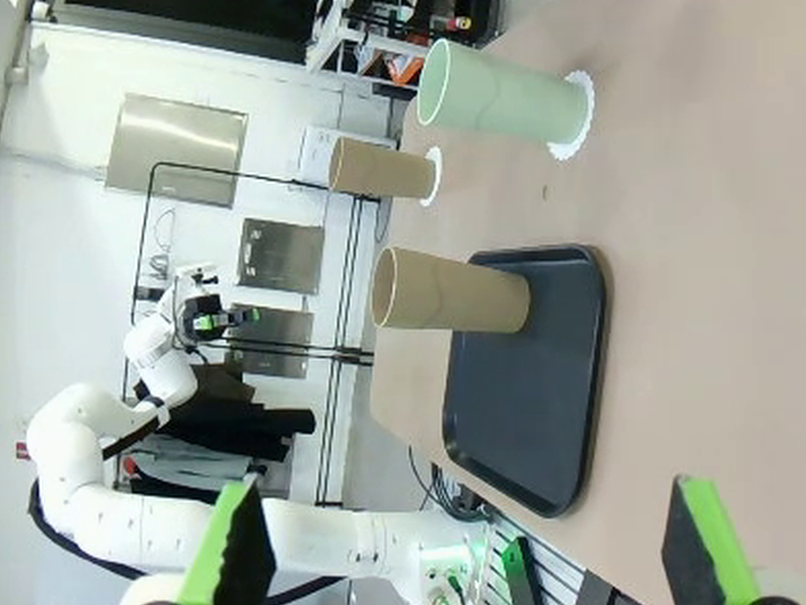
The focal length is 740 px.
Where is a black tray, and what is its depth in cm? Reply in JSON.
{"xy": [521, 392], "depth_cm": 78.8}
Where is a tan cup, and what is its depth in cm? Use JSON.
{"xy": [420, 289], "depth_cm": 74.1}
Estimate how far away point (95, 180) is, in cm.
423.4
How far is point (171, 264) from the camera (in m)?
4.383
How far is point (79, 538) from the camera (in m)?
1.000
